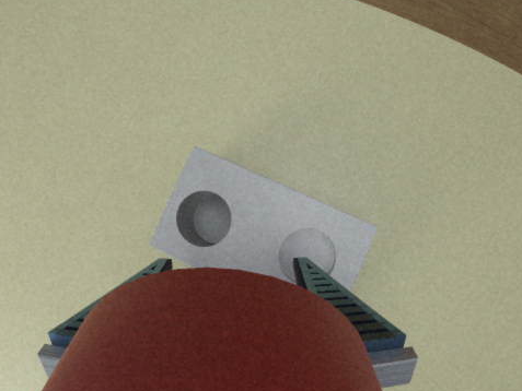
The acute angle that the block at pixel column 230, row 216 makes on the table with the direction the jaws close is 26°.
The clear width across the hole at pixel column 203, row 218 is 31 mm.
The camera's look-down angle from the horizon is 84°.
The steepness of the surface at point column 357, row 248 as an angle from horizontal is 0°.
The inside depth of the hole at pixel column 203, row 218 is 40 mm.
